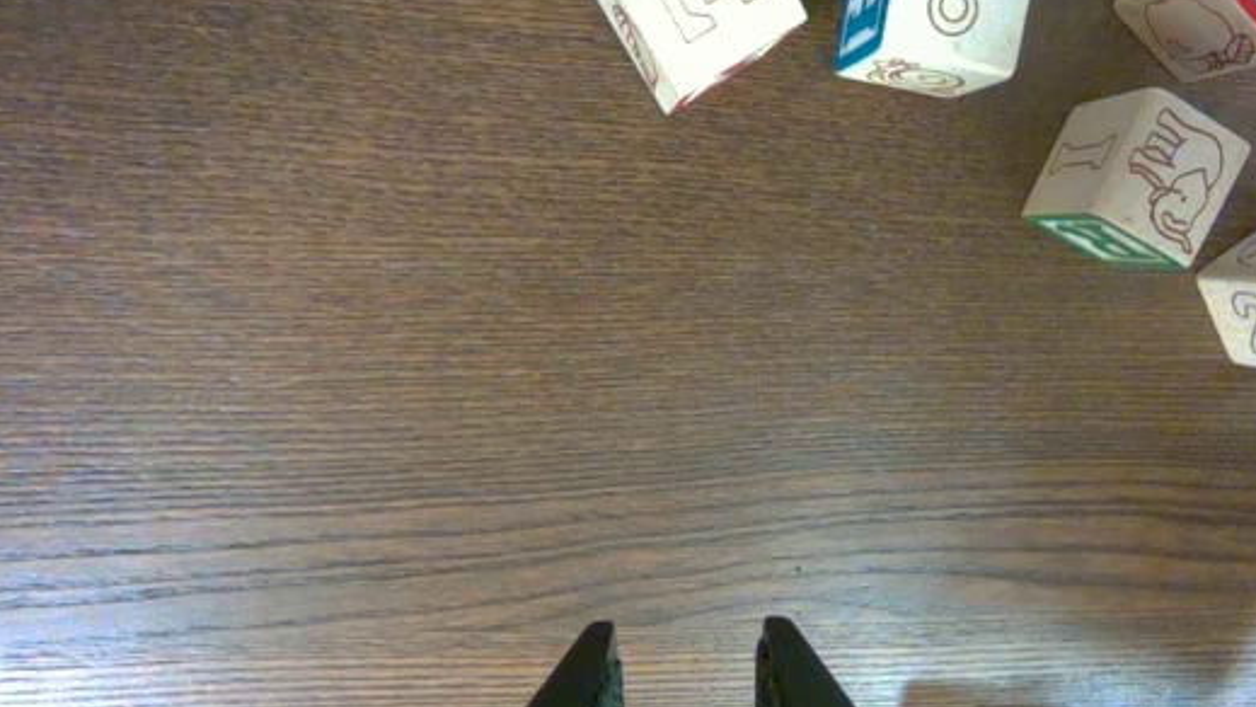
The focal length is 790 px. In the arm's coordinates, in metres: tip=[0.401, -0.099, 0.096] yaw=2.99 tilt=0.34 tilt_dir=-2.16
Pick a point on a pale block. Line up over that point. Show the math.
Pale block: at (1143, 165)
Spot straight below the gripper: (630, 457)
Error right in the image ≈ 0.111 m
Error up in the image ≈ 0.072 m
Image right, in the arm's axes = (cos(yaw), sin(yaw)) = (cos(2.99), sin(2.99)) = (-0.989, 0.151)
Image up, in the arm's axes = (-sin(yaw), cos(yaw)) = (-0.151, -0.989)
Move = error right × image right + error up × image up = 0.111 × (-0.989, 0.151) + 0.072 × (-0.151, -0.989) = (-0.121, -0.054) m
Goal = tip + move = (0.401, -0.099) + (-0.121, -0.054) = (0.280, -0.153) m
Length of the move = √((-0.121)² + (-0.054)²) = 0.133 m
Lined up already (within 0.02 m)? 0.133 ≥ 0.02, so no
